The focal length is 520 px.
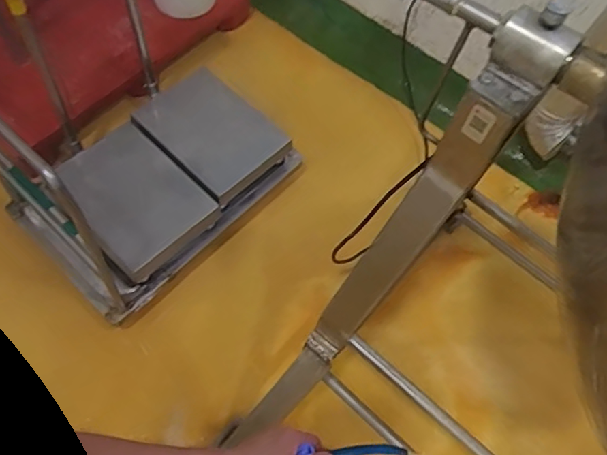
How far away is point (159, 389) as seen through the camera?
1.528 meters

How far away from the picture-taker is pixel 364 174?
5.788 ft

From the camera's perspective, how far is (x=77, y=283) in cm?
142.7

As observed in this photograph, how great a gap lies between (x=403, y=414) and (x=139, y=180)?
39.68 inches

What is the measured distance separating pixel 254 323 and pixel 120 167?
0.622m

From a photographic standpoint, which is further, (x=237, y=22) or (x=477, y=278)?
(x=237, y=22)

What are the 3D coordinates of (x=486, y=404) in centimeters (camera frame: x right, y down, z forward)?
(53.5, 52.2, 155.1)

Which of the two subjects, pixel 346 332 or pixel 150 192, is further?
pixel 150 192

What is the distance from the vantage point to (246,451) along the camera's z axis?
0.579 meters

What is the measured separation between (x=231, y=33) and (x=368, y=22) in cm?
54.3

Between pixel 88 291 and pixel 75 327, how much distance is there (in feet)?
0.527

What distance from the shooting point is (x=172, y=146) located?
164.2cm

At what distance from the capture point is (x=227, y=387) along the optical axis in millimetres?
1549

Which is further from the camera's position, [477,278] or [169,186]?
[477,278]

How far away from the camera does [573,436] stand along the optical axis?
1494 mm

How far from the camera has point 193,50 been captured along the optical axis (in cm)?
205.2

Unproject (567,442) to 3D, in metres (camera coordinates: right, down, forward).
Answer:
(0.738, 0.603, 1.495)

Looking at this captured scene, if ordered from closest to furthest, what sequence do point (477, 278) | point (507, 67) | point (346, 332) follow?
point (507, 67) < point (346, 332) < point (477, 278)

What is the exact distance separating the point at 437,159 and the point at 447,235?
1034mm

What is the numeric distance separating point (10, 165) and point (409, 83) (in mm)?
1573

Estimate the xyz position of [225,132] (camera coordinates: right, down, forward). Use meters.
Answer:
(-0.273, -0.333, 1.793)

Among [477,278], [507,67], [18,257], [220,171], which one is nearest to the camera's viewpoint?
[507,67]

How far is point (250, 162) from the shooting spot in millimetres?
2032
